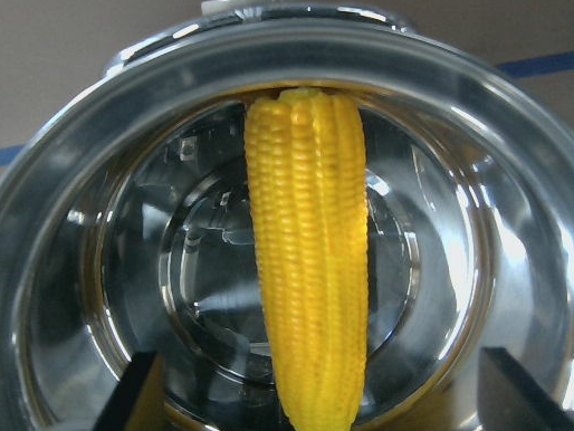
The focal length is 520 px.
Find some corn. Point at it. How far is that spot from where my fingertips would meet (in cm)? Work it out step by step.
Where the fingertips would meet: pixel (315, 361), depth ≈ 16.0 cm
Corn: pixel (303, 135), depth ≈ 19.8 cm
Forward = object depth - fingertip depth = 19.8 - 16.0 = 3.8 cm
Right of the fingertips ≈ -0.2 cm
Down from the fingertips ≈ -7.3 cm
Total distance = sqrt(forward^2 + right^2 + down^2) = sqrt(3.8^2 + (-0.2)^2 + (-7.3)^2) = 8.2 cm
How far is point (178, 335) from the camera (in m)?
0.270
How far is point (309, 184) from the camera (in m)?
0.201
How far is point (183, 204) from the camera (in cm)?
25.5
